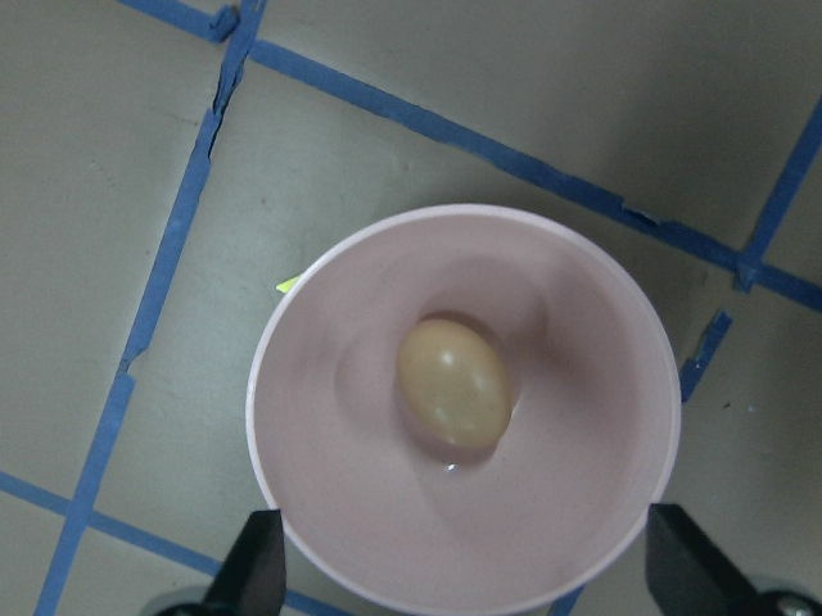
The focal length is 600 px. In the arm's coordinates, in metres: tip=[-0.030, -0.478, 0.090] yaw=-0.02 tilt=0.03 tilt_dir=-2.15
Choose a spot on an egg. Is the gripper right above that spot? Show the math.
Egg: pixel (455, 384)
Going straight down, the gripper lands at: (450, 429)
Offset right in the picture: about 0.003 m
Offset up in the picture: about 0.018 m
Picture right, in the arm's axes = (cos(yaw), sin(yaw)) = (cos(-0.02), sin(-0.02)) = (1.000, -0.020)
Picture up, in the arm's axes = (-sin(yaw), cos(yaw)) = (0.020, 1.000)
Move = offset right * picture right + offset up * picture up = 0.003 * (1.000, -0.020) + 0.018 * (0.020, 1.000) = (0.003, 0.018) m
Goal = tip + move = (-0.030, -0.478) + (0.003, 0.018) = (-0.027, -0.460) m
Length of the move = sqrt(0.003^2 + 0.018^2) = 0.018 m
Lined up (within 0.02 m)? 0.018 < 0.02, so yes
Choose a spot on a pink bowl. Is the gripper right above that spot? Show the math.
Pink bowl: pixel (501, 533)
Going straight down, the gripper lands at: (450, 429)
Offset right in the picture: about 0.021 m
Offset up in the picture: about -0.046 m
Picture right, in the arm's axes = (cos(yaw), sin(yaw)) = (cos(-0.02), sin(-0.02)) = (1.000, -0.020)
Picture up, in the arm's axes = (-sin(yaw), cos(yaw)) = (0.020, 1.000)
Move = offset right * picture right + offset up * picture up = 0.021 * (1.000, -0.020) + (-0.046) * (0.020, 1.000) = (0.020, -0.046) m
Goal = tip + move = (-0.030, -0.478) + (0.020, -0.046) = (-0.010, -0.524) m
Length of the move = sqrt(0.020^2 + (-0.046)^2) = 0.050 m
Lined up (within 0.02 m)? 0.050 >= 0.02, so no
